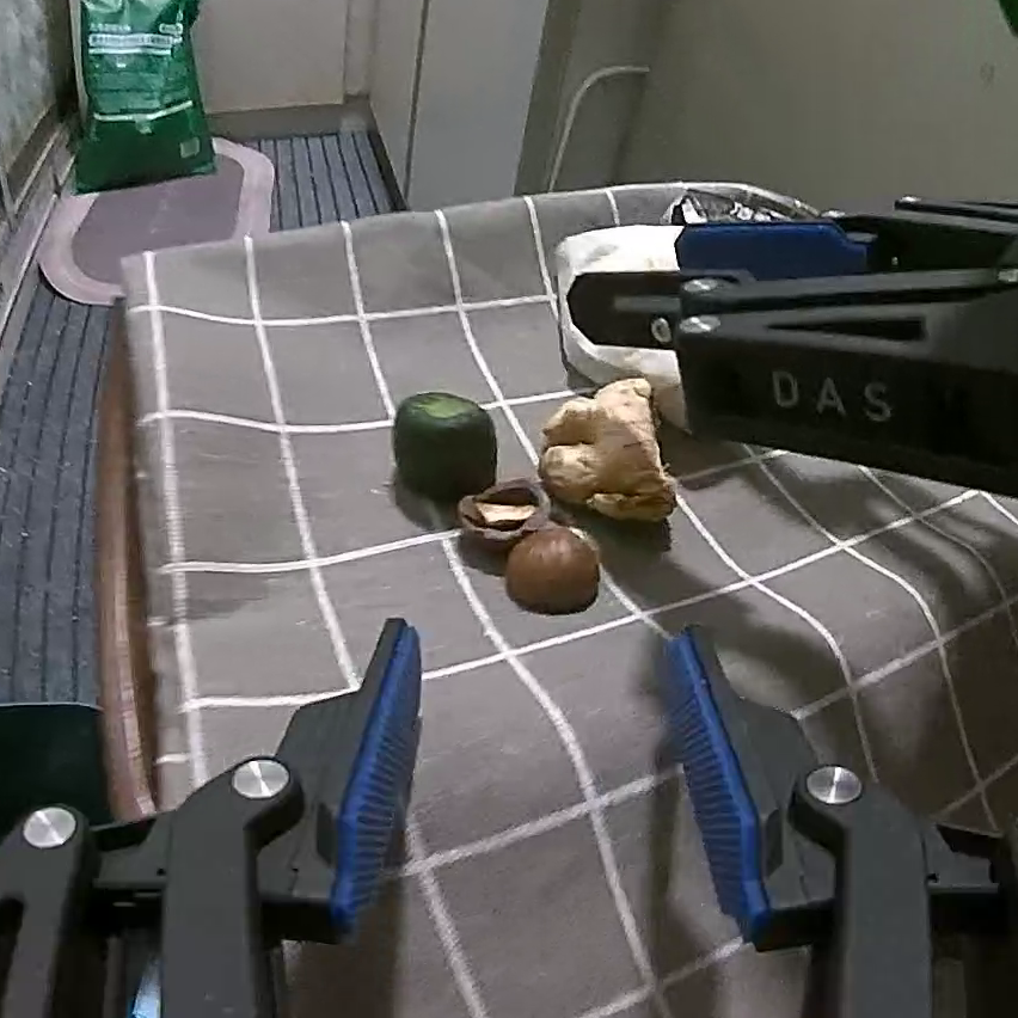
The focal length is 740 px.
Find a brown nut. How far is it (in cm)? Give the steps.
Location: (551, 568)
Opposite edges: (506, 569), (599, 569)
Apparent size = 599 - 506 = 93 px
Actual size ≈ 2.1 cm
Depth = focal length * actual size / apparent size = 740 * 2.1 / 93 = 16.7 cm
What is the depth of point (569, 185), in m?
0.592
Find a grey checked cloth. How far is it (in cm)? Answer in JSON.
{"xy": [545, 977], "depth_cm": 10.7}
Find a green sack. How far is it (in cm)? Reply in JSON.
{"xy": [146, 130], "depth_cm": 104.4}
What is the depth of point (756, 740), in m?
0.087
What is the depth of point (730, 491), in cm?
20.5
